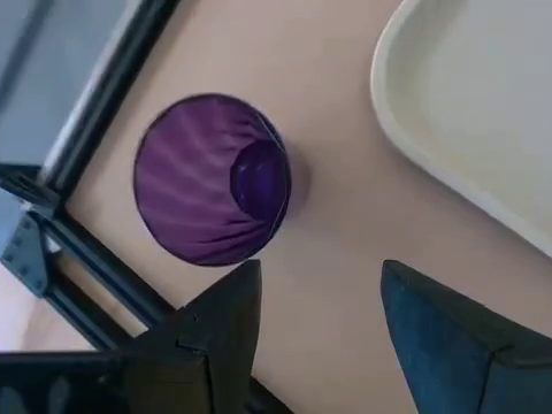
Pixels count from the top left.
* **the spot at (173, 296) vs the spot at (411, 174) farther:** spot at (173, 296)
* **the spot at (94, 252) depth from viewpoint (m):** 0.351
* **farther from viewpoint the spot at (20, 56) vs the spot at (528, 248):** spot at (20, 56)
